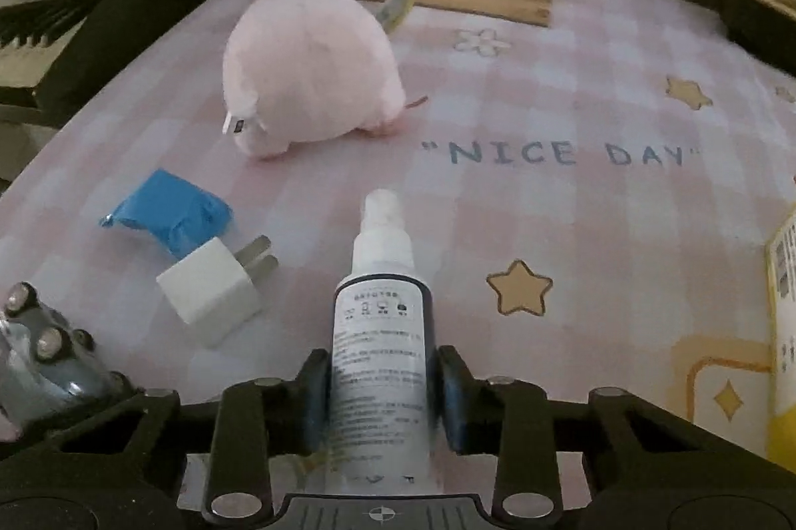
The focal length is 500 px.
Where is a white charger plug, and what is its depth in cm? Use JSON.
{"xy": [216, 287], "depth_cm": 16.3}
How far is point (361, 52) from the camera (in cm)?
20.0
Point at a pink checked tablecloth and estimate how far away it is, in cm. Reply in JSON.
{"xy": [583, 214], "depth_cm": 20.9}
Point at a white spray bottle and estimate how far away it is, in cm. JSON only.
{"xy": [380, 347], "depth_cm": 12.7}
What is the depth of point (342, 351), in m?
0.130
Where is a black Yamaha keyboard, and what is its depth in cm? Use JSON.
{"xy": [16, 0], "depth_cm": 41.1}
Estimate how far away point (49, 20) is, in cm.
36.4
